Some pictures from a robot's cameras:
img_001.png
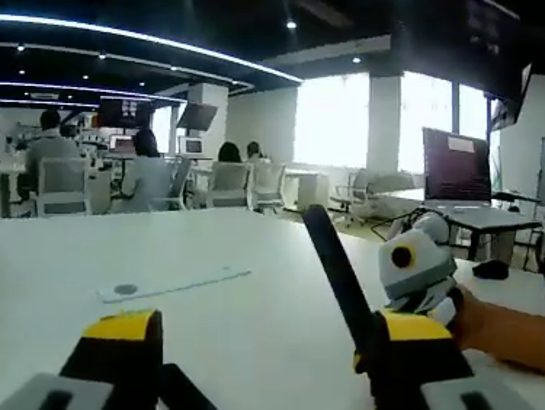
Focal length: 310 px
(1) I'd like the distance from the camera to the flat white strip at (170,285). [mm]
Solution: 499
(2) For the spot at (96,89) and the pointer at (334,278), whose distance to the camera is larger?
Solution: spot at (96,89)
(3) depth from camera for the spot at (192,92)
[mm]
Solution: 5792
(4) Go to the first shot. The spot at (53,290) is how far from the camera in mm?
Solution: 390
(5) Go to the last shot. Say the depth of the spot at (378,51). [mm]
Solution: 4110
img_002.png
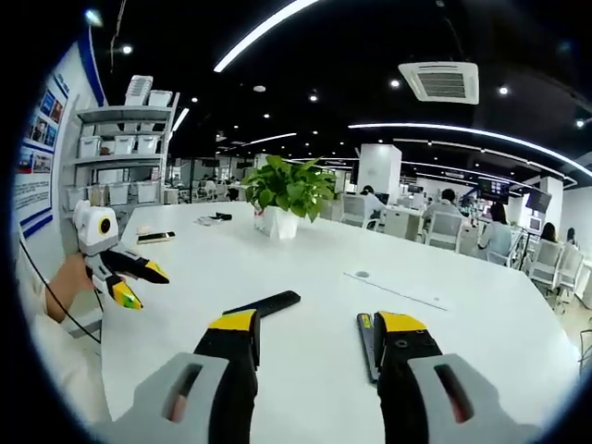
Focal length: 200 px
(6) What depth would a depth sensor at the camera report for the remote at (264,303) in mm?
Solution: 318
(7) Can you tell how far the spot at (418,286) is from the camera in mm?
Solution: 450
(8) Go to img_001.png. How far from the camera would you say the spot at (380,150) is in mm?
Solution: 4779
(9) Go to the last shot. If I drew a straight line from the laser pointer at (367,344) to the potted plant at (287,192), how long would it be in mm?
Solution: 559
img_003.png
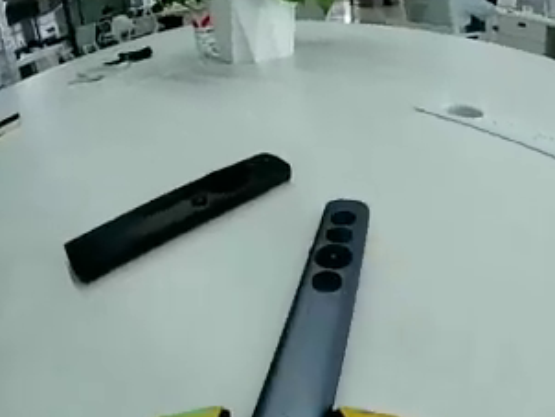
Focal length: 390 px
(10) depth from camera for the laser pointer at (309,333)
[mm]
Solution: 136
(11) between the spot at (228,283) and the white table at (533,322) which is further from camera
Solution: spot at (228,283)
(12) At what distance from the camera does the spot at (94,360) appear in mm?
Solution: 146
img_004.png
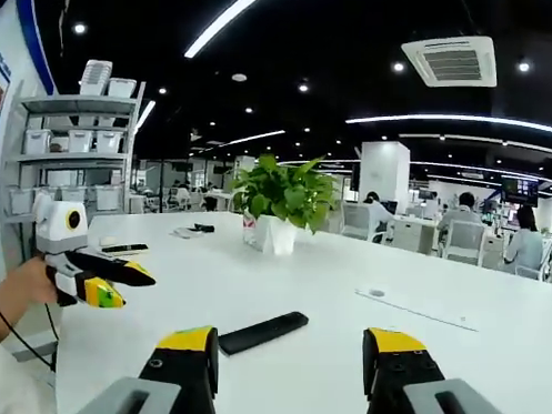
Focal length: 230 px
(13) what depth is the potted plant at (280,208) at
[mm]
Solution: 691
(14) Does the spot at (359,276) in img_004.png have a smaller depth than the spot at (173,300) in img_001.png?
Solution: no
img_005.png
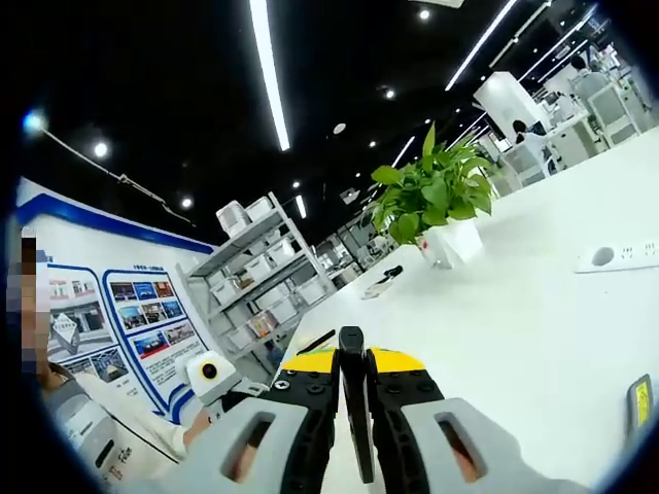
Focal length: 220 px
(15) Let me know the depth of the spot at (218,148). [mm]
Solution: 2167
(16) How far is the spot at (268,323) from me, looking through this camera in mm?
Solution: 2260
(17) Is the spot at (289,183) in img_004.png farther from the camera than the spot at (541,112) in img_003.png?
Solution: yes
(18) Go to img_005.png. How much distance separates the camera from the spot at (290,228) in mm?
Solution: 2381
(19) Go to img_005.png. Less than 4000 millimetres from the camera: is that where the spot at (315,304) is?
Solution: yes
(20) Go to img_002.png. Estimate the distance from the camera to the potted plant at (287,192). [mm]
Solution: 684
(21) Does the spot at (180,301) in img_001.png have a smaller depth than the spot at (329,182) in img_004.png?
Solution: yes
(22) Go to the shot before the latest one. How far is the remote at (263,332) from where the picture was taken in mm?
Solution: 297
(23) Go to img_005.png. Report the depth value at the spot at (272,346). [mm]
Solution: 3060
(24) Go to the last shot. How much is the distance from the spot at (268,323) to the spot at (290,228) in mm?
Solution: 1112
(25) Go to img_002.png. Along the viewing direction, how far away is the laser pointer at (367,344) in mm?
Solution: 239
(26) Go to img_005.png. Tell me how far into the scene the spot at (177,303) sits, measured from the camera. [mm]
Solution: 1740
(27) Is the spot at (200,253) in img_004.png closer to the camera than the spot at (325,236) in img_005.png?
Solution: yes
